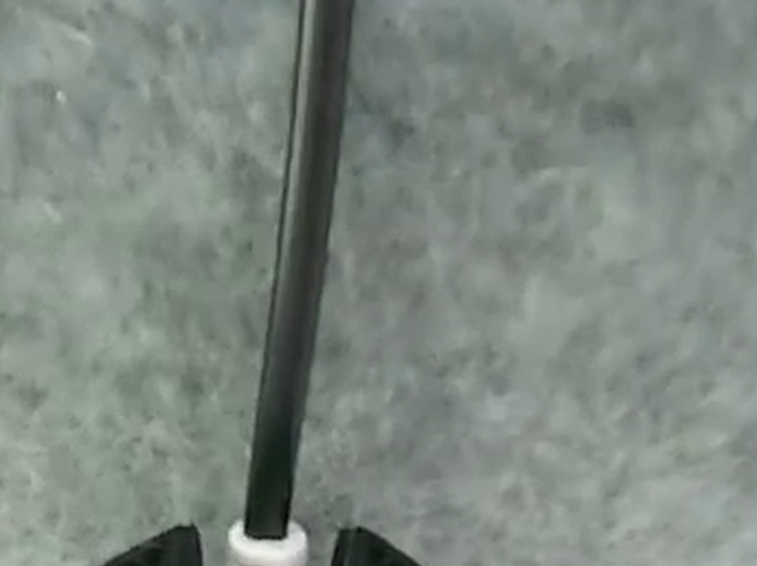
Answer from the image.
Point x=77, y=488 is 0.0 in above the tabletop.
